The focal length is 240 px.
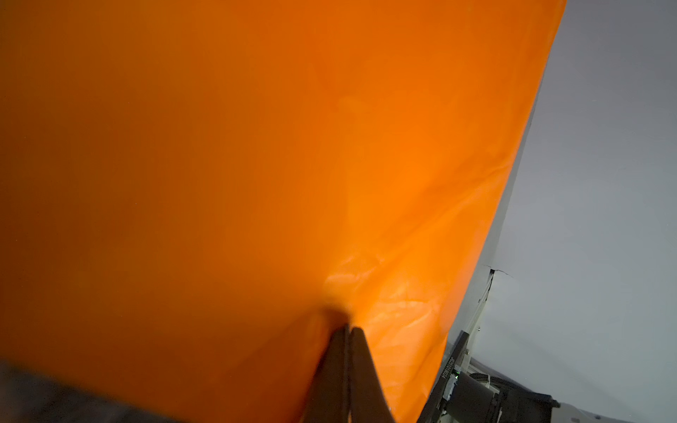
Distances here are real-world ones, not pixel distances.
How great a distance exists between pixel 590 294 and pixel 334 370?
684 millimetres

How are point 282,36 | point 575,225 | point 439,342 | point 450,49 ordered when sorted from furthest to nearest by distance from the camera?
1. point 575,225
2. point 439,342
3. point 450,49
4. point 282,36

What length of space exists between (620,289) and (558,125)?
324 mm

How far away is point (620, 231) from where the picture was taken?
44.5 centimetres

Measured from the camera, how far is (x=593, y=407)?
1.781ft

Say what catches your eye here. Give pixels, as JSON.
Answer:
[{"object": "orange paper", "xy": [256, 165]}]

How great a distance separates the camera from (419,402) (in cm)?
16.1

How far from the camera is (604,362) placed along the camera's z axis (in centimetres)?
50.8

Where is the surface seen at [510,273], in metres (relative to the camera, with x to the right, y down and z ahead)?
(0.412, 0.149, 0.585)

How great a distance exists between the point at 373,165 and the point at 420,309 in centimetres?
8.3

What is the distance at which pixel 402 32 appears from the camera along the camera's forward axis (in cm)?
6.5

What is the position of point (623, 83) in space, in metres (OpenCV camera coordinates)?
(0.474, -0.198, 0.400)

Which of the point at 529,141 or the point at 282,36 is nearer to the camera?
the point at 282,36

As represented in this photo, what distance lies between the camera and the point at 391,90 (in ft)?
0.223

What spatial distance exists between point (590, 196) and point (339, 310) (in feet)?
2.005

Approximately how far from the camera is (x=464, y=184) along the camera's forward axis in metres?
0.105

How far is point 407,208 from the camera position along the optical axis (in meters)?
0.090

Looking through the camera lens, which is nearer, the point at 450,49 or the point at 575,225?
the point at 450,49
